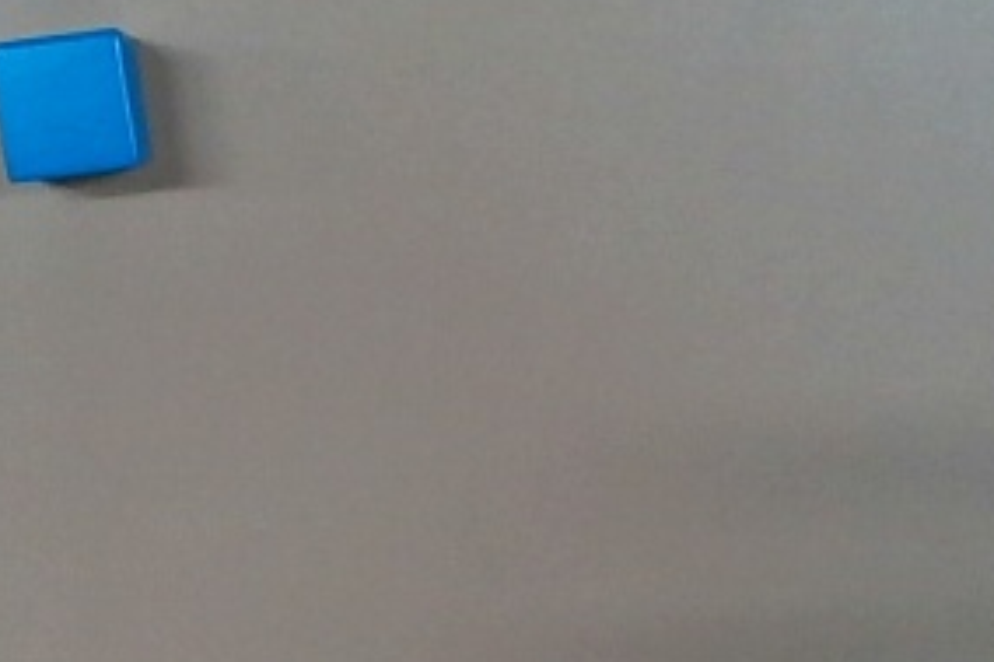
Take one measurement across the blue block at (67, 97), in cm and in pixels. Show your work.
Real span ≈ 4.9 cm
Edge pixels: (59, 37), (78, 176)
Span in pixels = √((78 − 59)² + (176 − 37)²) = 140 px
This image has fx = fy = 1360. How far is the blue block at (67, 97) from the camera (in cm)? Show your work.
Depth = focal length × real span ÷ span in pixels = 1360 × 4.9 ÷ 140 = 47.6 cm
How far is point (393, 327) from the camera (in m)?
0.563
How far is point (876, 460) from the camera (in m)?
0.579
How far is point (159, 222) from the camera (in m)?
0.550
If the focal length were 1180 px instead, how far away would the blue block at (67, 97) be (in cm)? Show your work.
Depth = focal length × real span ÷ span in pixels = 1180 × 4.9 ÷ 140 = 41.3 cm
